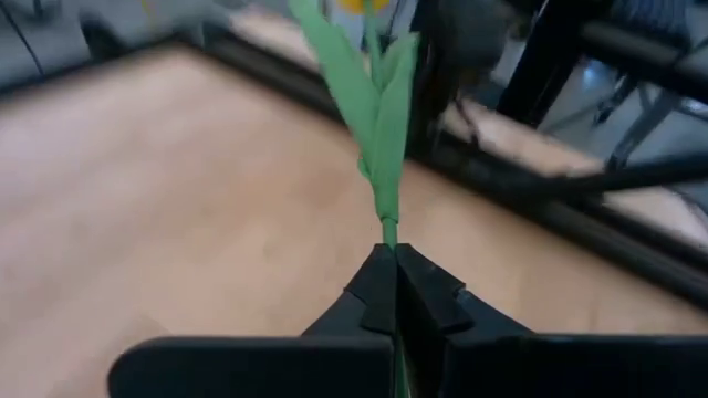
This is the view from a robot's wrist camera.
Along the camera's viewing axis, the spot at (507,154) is 437 mm out.
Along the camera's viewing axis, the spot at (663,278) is 344 mm out.
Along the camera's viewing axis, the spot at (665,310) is 332 mm out.
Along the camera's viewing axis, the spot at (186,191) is 339 mm out.
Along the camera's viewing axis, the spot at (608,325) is 310 mm out.
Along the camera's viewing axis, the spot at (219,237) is 310 mm out.
